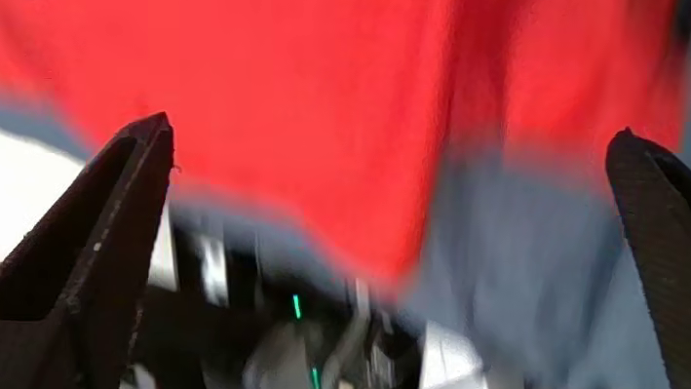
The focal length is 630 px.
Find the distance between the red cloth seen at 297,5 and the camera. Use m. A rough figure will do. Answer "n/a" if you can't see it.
Depth: 0.17 meters.

